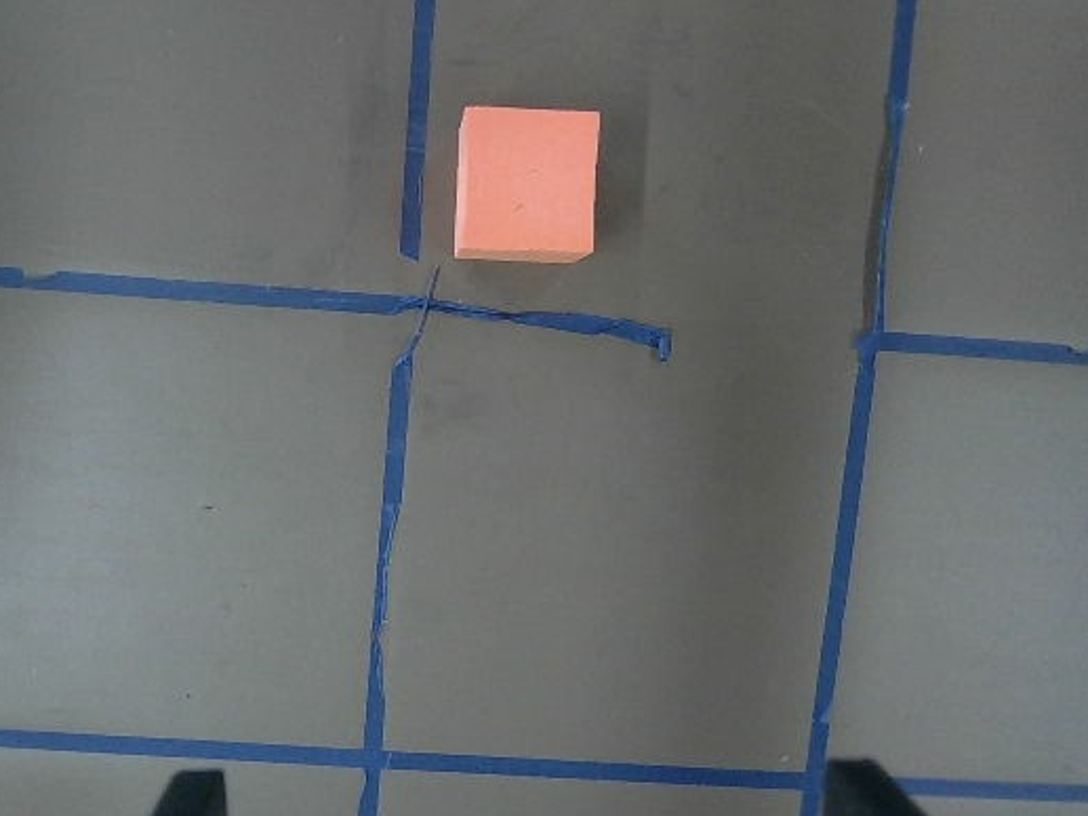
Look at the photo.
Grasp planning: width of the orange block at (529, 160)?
approx. 0.059 m
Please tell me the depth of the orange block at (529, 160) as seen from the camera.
approx. 0.423 m
